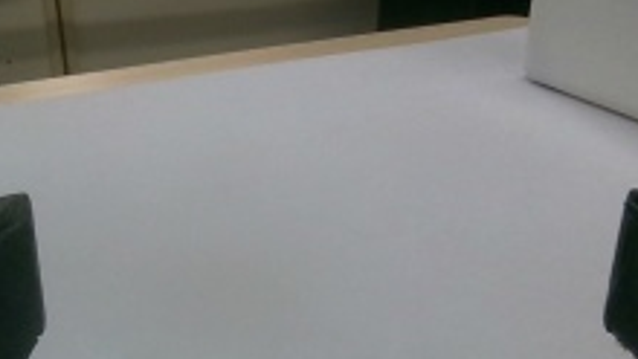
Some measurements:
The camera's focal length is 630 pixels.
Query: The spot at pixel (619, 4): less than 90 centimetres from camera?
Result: yes
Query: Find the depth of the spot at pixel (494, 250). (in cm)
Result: 29.5
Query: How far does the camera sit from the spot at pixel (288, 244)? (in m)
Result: 0.285
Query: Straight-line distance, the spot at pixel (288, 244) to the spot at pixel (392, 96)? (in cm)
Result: 20.0
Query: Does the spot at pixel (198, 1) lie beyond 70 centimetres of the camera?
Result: yes
